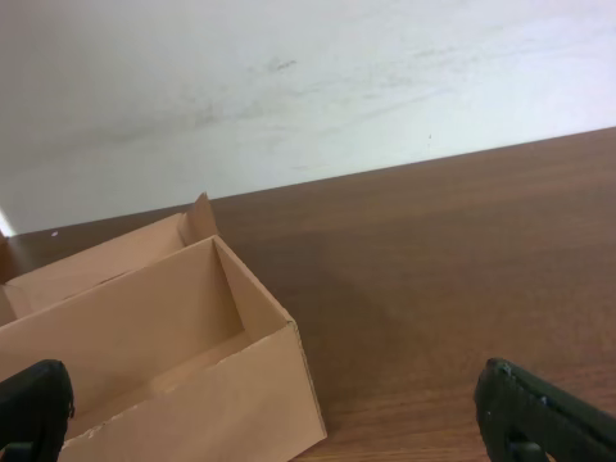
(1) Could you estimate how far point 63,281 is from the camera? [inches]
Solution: 15.8 inches or so.
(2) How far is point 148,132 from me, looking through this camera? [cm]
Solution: I'd say 60.3 centimeters.
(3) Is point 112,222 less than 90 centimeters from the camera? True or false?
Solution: true
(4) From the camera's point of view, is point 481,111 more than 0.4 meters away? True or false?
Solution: true
